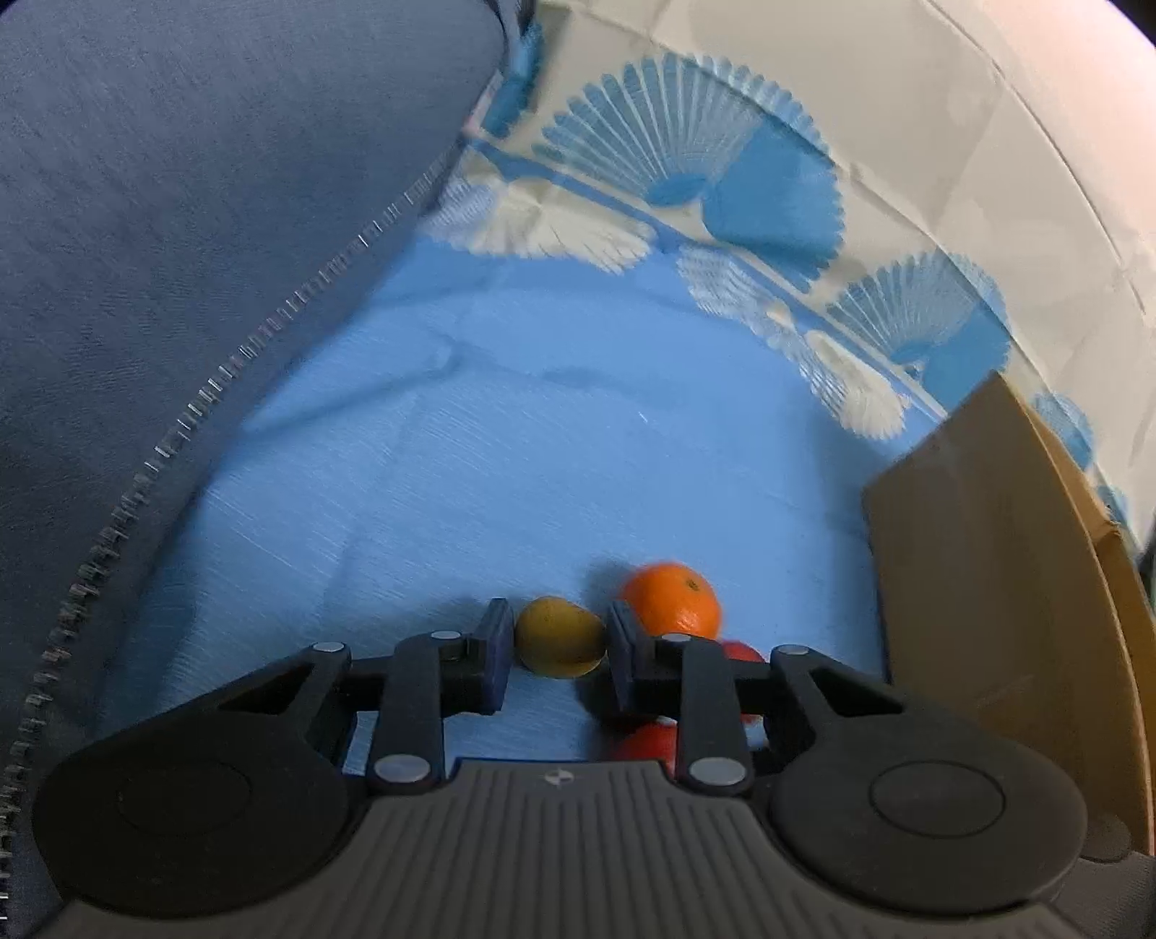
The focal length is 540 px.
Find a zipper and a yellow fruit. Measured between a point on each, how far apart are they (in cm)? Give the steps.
Zipper: pixel (209, 394), depth: about 14.2 cm
Yellow fruit: pixel (560, 635), depth: about 14.7 cm
Gap across the image: about 13.1 cm
Depth gap = 14.7 - 14.2 = 0.5 cm
Total distance = sqrt(gap across the image^2 + depth gap^2) = sqrt(13.1^2 + 0.5^2) = 13.1 cm
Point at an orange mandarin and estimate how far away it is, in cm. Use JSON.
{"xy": [672, 597], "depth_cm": 18.1}
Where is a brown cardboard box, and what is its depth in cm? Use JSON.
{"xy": [997, 578], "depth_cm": 20.6}
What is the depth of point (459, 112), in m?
0.275
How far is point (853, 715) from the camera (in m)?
0.076
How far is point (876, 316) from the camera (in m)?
0.445
